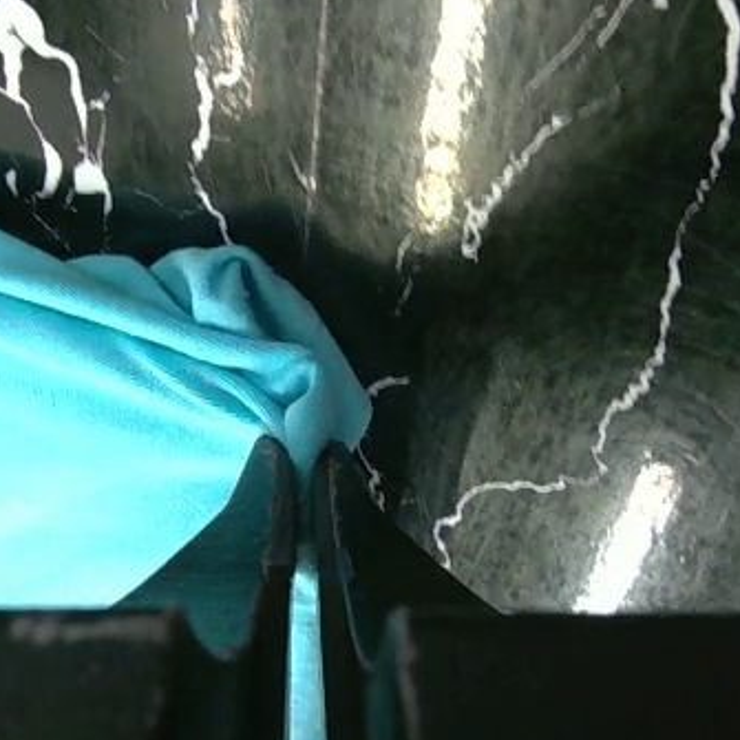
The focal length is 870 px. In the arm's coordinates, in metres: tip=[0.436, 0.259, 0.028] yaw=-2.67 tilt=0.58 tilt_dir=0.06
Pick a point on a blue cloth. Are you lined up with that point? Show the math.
Blue cloth: at (1, 425)
Going straight down, the gripper lands at: (345, 410)
Error right in the image ≈ -0.076 m
Error up in the image ≈ -0.023 m
Image right, in the arm's axes = (cos(yaw), sin(yaw)) = (cos(-2.67), sin(-2.67)) = (-0.891, -0.454)
Image up, in the arm's axes = (-sin(yaw), cos(yaw)) = (0.454, -0.891)
Move = error right · image right + error up · image up = -0.076 · (-0.891, -0.454) + (-0.023) · (0.454, -0.891) = (0.057, 0.055) m
Goal = tip + move = (0.436, 0.259) + (0.057, 0.055) = (0.493, 0.314) m
Length of the move = √(0.057² + 0.055²) = 0.079 m
Lined up (within 0.02 m)? 0.079 ≥ 0.02, so no
